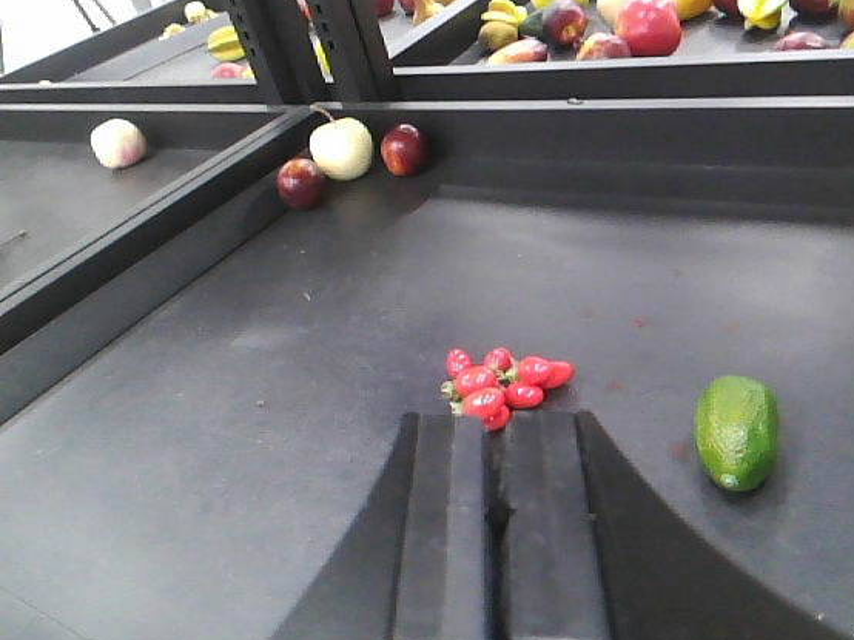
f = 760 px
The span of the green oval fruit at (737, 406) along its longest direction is 0.07 metres.
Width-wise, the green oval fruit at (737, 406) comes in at 0.05 metres.
